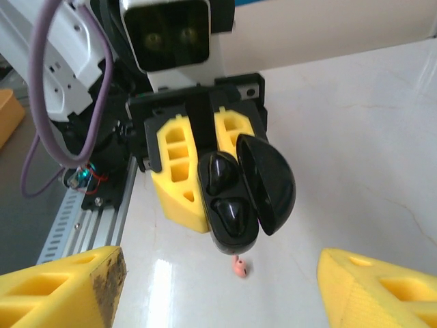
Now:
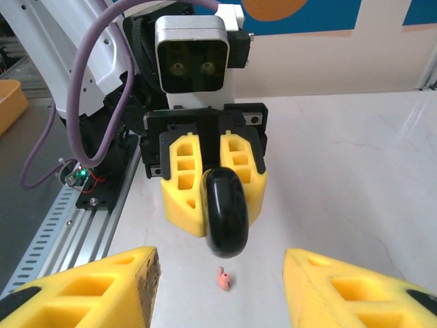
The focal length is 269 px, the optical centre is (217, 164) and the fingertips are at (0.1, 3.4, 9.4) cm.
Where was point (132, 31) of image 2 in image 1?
[100, 9]
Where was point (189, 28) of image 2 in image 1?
out of view
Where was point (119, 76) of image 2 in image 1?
[97, 64]
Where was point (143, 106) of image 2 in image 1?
[127, 95]
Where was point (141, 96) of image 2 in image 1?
[124, 84]
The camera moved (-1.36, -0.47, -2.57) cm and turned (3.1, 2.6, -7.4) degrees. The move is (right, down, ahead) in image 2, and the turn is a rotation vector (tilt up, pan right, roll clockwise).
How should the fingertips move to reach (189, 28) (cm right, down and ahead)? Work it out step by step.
Same point in image 1: out of view, so can't triangulate
Estimated depth: about 15.1 cm
Right of the camera = (x - centre x) * depth / focal length = (189 - 217) * 15.1 / 269 = -1.6 cm
Down from the camera = (y - centre y) * depth / focal length = (28 - 164) * 15.1 / 269 = -7.6 cm
From the fingertips = (right, down, depth) - fingertips = (-1.6, -7.6, 15.1) - (0.1, 3.4, 9.4) = (-1.7, -11.0, 5.7) cm
Is that point where the fingertips would close? no
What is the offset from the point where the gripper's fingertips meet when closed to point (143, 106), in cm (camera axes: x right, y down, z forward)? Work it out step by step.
Same point in image 1: (127, 95)
Lens distortion: small
With the camera's turn undone = (127, 95) rotated by (-3.1, -2.6, 7.4) degrees = (123, 98)
Disparity in x = 123 - 143 = -20 px
Pixels from centre = 123 - 217 = -94 px
Depth = (focal length * move right - pixels from centre * move ahead) / disparity = (269 * (-1.36) - (-94) * (-2.57)) / (-20) = (-365.84 - 241.58) / (-20) = -607.42 / (-20) = 30.4 cm
Right of the camera = (x - centre x) * depth / focal length = (143 - 217) * 30.4 / 269 = -8.4 cm
Down from the camera = (y - centre y) * depth / focal length = (106 - 164) * 30.4 / 269 = -6.6 cm
From the fingertips = (right, down, depth) - fingertips = (-8.4, -6.6, 30.4) - (0.1, 3.4, 9.4) = (-8.5, -10.0, 21.0) cm
Is that point where the fingertips would close? no
